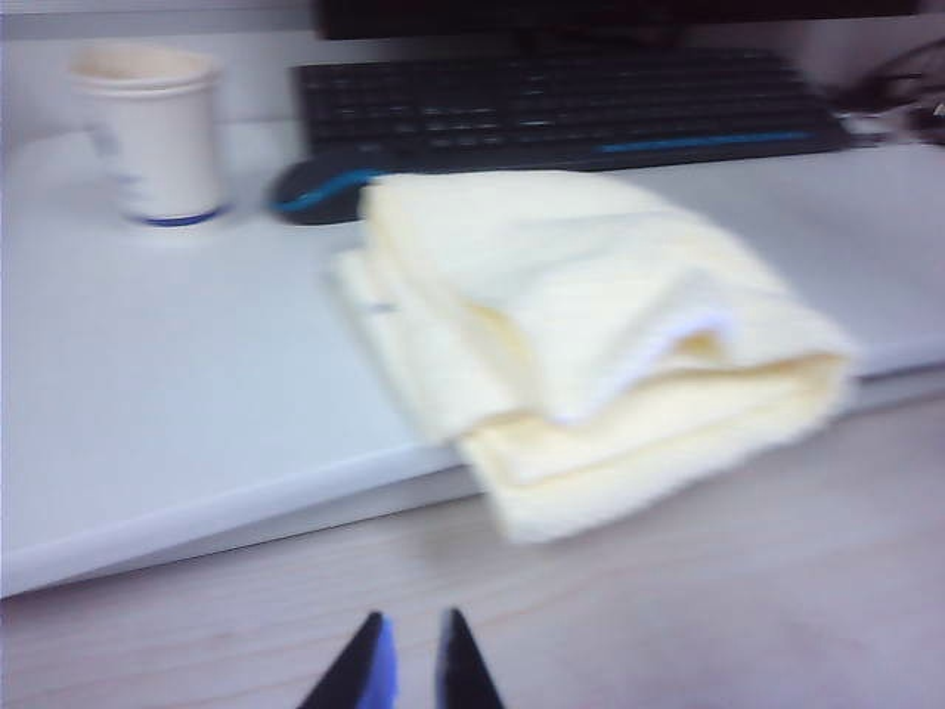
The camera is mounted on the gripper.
Sideways distance, fingertips to the cloth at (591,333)?
A: 0.048 m to the right
B: 0.048 m to the left
A: 0.048 m to the right
Along the line the hand is pointing, how far ahead of the fingertips does the cloth lie?
A: 0.163 m
B: 0.316 m
C: 0.043 m
D: 0.084 m
A: 0.163 m
